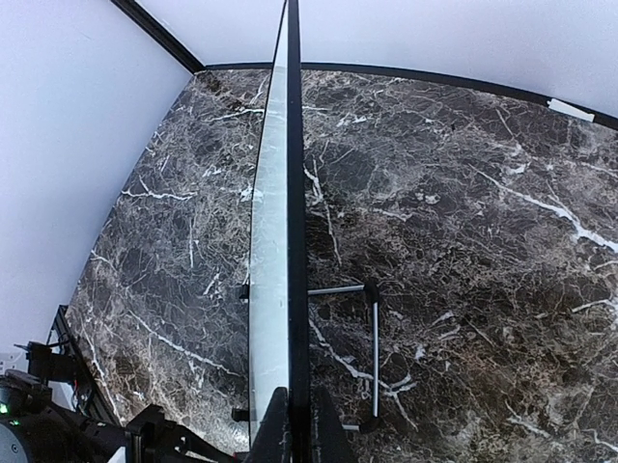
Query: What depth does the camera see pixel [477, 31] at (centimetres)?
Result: 30.7
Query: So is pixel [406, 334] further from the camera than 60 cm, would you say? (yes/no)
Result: no
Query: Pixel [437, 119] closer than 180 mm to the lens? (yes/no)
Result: no
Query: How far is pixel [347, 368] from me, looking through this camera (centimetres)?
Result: 32.4
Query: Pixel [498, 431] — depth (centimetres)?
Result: 22.9
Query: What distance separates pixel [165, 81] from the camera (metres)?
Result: 0.741
